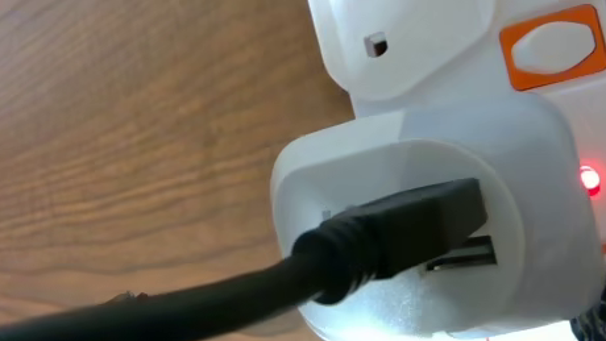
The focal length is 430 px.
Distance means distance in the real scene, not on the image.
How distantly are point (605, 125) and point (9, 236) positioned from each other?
1.124 ft

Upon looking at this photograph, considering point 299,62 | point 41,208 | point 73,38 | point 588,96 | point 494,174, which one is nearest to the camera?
point 494,174

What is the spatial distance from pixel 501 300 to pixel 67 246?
0.849 feet

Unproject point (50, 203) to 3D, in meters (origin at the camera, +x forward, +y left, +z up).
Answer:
(0.269, 0.149, -0.019)

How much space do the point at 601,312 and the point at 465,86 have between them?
5.6cm

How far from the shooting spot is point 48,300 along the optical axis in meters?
0.29

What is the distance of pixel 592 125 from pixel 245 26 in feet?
0.41

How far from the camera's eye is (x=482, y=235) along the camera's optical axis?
2.83 inches

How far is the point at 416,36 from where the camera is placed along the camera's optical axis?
10.3 cm

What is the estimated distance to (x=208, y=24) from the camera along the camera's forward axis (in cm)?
17.9

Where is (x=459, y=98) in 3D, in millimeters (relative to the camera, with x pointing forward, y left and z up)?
(101, -38, 18)

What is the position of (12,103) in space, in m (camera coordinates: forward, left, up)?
(0.278, 0.178, 0.042)

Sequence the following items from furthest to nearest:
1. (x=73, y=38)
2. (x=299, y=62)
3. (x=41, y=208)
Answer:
(x=41, y=208), (x=73, y=38), (x=299, y=62)

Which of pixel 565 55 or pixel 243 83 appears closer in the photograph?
pixel 565 55

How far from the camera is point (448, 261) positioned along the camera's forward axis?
76 mm

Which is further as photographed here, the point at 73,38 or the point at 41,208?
the point at 41,208

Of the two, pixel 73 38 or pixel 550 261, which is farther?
pixel 73 38

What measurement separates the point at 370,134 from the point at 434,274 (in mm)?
29

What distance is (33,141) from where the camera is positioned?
270 mm

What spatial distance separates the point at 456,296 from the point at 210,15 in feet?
0.49

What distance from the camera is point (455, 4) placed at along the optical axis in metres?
0.10

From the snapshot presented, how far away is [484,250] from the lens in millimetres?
72

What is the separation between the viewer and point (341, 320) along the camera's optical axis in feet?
0.30
